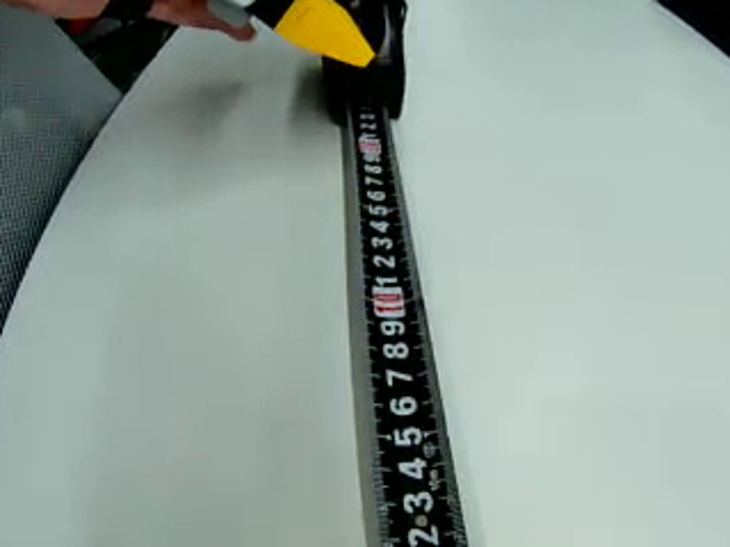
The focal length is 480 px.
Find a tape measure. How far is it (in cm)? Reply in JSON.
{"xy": [416, 495], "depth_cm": 12.5}
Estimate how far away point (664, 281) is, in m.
0.19
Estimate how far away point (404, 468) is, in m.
0.13
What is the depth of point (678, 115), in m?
0.27
